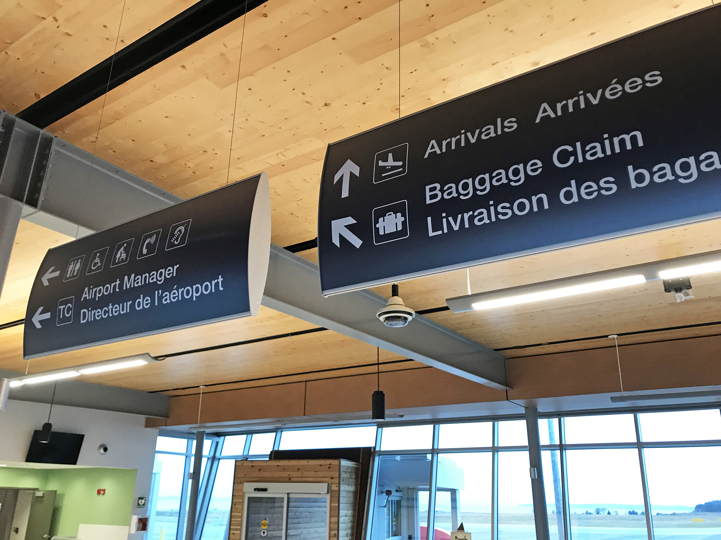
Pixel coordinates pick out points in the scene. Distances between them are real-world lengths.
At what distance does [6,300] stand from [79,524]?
7.05 metres

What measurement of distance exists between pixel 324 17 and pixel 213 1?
478 mm

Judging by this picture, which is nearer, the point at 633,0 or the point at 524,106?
the point at 524,106

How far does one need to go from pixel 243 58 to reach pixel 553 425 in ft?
28.4

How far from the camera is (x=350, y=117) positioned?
9.97 feet

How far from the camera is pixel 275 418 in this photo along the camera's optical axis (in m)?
9.76

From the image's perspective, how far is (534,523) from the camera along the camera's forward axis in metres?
8.52

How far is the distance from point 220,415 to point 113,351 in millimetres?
3133

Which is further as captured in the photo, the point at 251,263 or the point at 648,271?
the point at 648,271

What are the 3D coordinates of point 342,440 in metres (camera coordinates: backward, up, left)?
(-11.37, -3.44, 0.37)

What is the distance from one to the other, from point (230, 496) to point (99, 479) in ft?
9.56

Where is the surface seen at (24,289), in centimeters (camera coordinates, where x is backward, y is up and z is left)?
(-539, -19, 321)

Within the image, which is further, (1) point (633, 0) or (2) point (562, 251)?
(2) point (562, 251)

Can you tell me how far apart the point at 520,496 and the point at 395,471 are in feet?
7.84

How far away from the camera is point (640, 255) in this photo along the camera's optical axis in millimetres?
4465

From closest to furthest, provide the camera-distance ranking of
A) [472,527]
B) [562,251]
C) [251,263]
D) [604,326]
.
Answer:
[251,263] < [562,251] < [604,326] < [472,527]

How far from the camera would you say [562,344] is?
6.89m

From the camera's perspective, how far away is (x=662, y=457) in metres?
8.52

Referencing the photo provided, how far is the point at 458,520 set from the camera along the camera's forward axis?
9.91 meters

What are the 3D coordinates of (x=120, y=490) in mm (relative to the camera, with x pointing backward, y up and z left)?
(-10641, -4165, 4518)

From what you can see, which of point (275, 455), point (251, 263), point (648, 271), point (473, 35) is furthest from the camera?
point (275, 455)

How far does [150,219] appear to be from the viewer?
2.47 meters

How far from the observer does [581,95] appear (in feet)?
5.34
